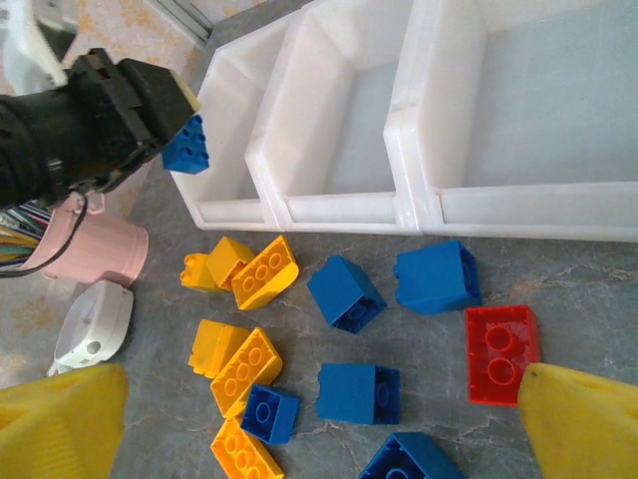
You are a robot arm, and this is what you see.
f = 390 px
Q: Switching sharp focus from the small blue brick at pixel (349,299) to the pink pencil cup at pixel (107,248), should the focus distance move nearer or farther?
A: farther
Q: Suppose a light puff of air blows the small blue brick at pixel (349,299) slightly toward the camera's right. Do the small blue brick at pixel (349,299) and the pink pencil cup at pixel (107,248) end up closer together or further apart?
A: further apart
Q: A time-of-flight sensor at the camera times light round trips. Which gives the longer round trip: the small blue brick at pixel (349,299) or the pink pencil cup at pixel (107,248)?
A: the pink pencil cup
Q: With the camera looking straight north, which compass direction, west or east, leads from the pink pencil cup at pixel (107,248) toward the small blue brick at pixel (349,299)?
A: east
